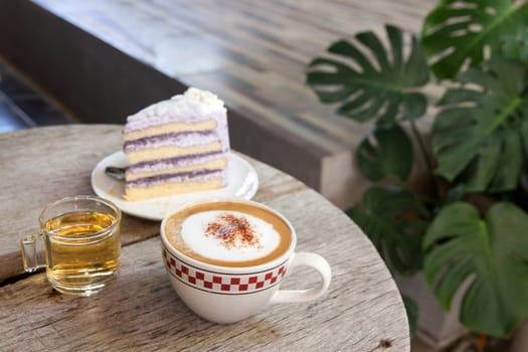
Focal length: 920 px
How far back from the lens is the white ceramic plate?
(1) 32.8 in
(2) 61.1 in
(1)
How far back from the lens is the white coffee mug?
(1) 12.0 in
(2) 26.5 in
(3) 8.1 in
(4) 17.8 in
(2)
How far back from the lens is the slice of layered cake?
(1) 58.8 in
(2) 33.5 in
(2)
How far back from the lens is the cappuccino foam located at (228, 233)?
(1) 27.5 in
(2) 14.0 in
(1)
